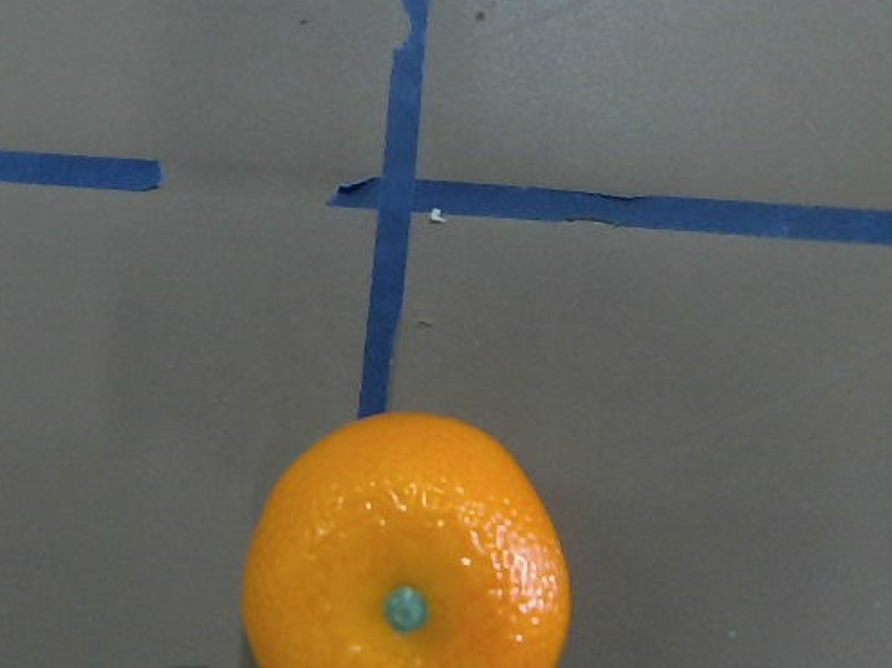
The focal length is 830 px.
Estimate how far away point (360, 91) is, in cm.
25.3
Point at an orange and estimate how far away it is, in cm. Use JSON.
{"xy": [405, 549], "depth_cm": 17.8}
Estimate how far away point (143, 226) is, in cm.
25.0
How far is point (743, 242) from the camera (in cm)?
24.0
